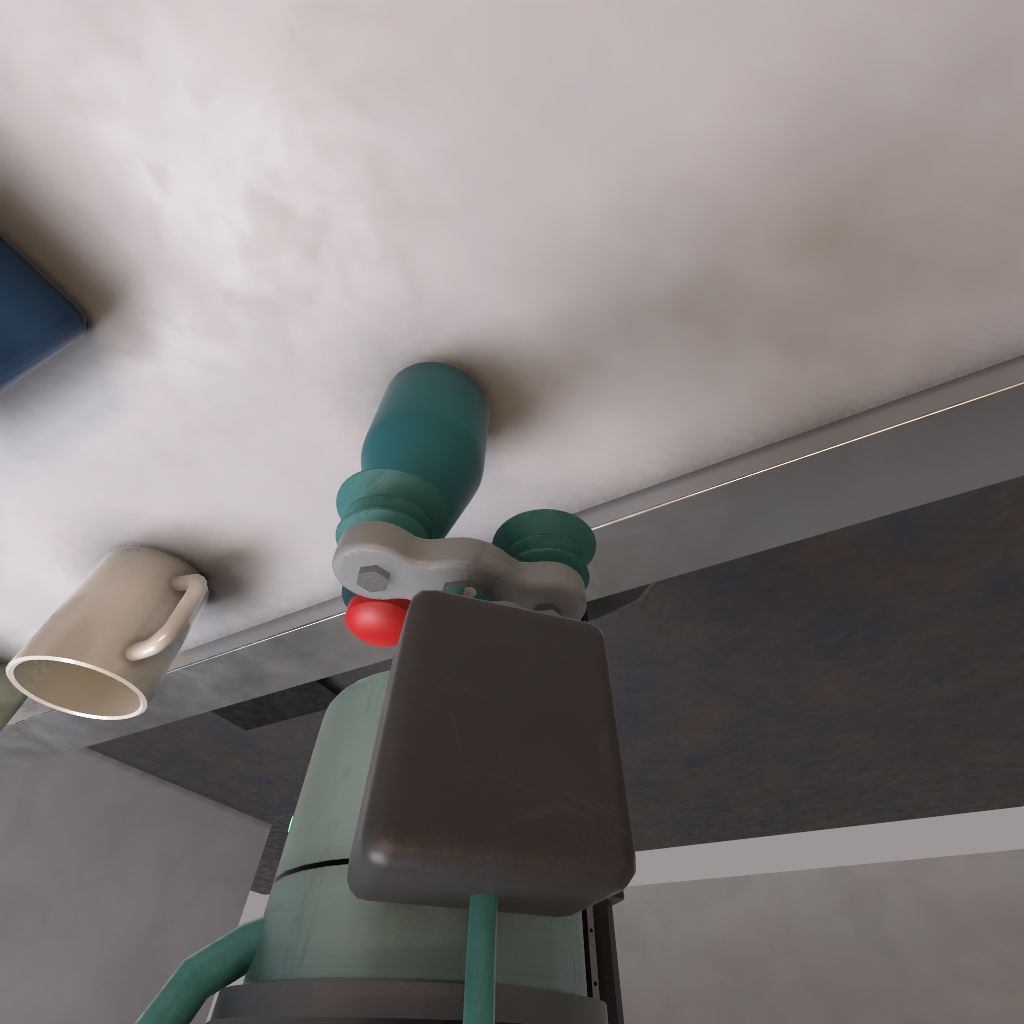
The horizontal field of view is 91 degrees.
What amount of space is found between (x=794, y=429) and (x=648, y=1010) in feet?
17.236

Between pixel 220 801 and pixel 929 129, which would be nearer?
pixel 929 129

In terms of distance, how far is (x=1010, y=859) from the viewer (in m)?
3.469

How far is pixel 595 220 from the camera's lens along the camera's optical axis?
0.734 ft

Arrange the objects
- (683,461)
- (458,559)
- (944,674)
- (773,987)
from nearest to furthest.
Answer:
(458,559), (683,461), (944,674), (773,987)

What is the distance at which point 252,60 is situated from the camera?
7.50 inches

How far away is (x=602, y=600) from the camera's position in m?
1.358

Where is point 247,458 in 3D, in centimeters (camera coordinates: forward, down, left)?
(31.5, -3.4, 16.7)

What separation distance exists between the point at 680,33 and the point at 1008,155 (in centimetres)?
14.6

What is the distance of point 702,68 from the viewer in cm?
18.9

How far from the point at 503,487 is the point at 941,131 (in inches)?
10.11

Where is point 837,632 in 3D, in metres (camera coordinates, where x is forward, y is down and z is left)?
(1.856, 0.447, -1.206)

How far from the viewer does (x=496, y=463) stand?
314 mm

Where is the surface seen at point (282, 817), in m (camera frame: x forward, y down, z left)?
(3.366, 2.053, 1.542)

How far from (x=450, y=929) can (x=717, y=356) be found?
26.8cm

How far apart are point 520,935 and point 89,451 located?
37.6 cm

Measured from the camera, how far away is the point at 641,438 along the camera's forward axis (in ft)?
0.982

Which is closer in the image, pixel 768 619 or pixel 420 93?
pixel 420 93

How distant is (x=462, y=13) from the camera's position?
0.593ft

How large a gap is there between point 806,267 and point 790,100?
0.067 metres

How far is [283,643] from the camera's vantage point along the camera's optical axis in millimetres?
417

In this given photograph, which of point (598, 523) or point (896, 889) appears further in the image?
point (896, 889)

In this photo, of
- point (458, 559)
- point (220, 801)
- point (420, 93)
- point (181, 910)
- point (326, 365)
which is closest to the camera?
point (458, 559)
